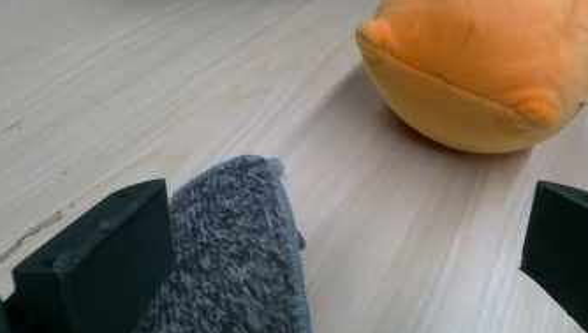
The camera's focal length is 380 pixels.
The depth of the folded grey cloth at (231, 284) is 12.2 cm.
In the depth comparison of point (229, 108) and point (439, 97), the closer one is point (439, 97).
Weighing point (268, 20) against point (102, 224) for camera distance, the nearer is point (102, 224).
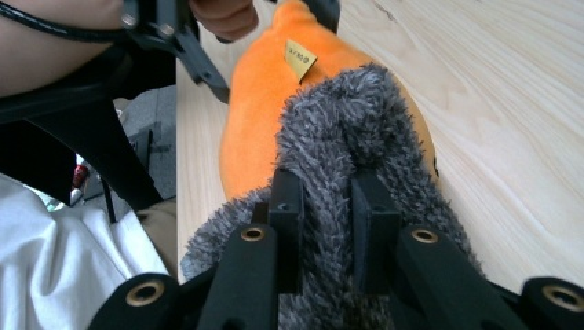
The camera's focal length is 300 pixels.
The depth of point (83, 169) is 136.5 cm.
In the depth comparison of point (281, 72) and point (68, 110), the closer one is point (281, 72).
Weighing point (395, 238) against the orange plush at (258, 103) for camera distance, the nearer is point (395, 238).
